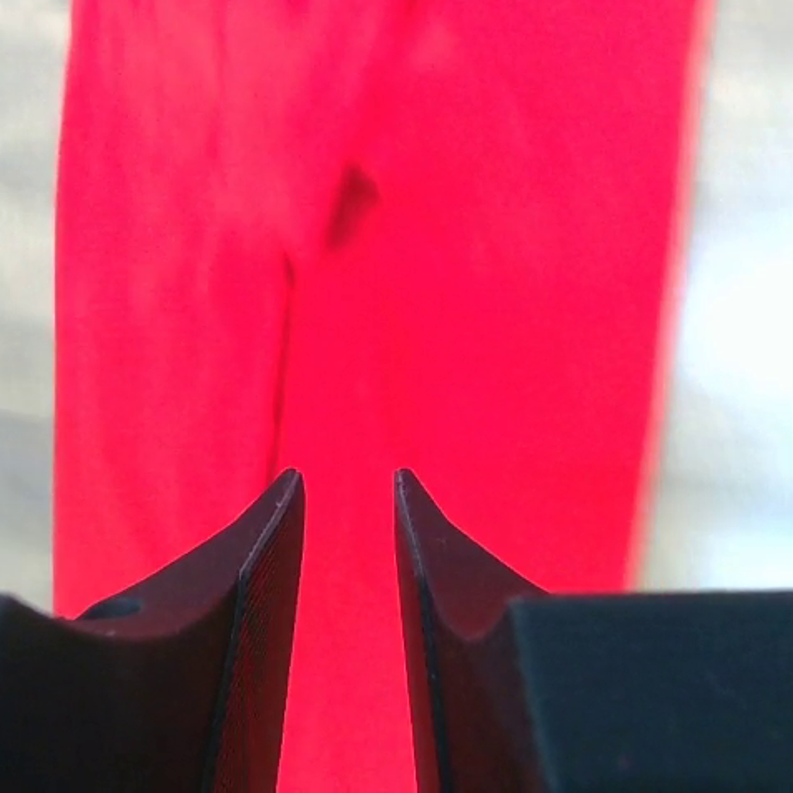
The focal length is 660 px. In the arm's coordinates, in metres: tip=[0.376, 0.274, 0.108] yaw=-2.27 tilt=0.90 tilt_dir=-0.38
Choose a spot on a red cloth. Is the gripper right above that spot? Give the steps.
Red cloth: at (369, 231)
Going straight down, the gripper lands at: (444, 444)
Gap right in the image: about -0.026 m
Gap up in the image: about 0.075 m
Image right, in the arm's axes = (cos(yaw), sin(yaw)) = (cos(-2.27), sin(-2.27)) = (-0.644, -0.765)
Image up, in the arm's axes = (-sin(yaw), cos(yaw)) = (0.765, -0.644)
Move = gap right * image right + gap up * image up = -0.026 * (-0.644, -0.765) + 0.075 * (0.765, -0.644) = (0.074, -0.028) m
New position = tip + move = (0.376, 0.274) + (0.074, -0.028) = (0.450, 0.246) m
Length of the move = sqrt(0.074^2 + (-0.028)^2) = 0.079 m
Lined up (within 0.02 m)? 0.079 >= 0.02, so no
